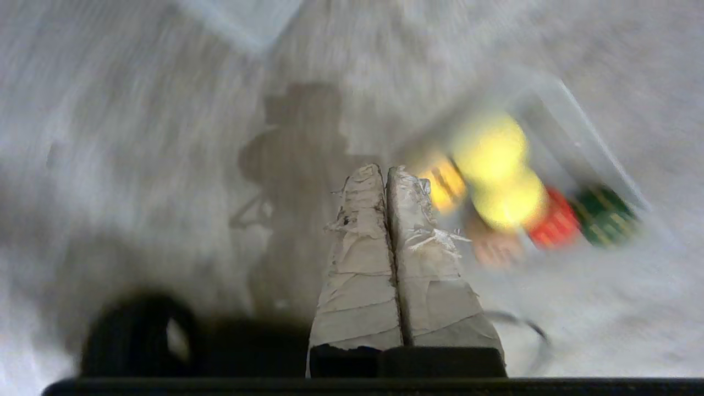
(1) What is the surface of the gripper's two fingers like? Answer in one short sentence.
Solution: They are wrapped in pale, wrinkled tape that is frayed in places.
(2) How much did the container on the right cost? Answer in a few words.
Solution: Can't tell from the photo.
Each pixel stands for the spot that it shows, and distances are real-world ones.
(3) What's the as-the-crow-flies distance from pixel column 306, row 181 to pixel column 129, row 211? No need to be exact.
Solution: 202 mm.
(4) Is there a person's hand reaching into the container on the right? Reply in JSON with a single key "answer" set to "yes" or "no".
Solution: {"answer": "no"}
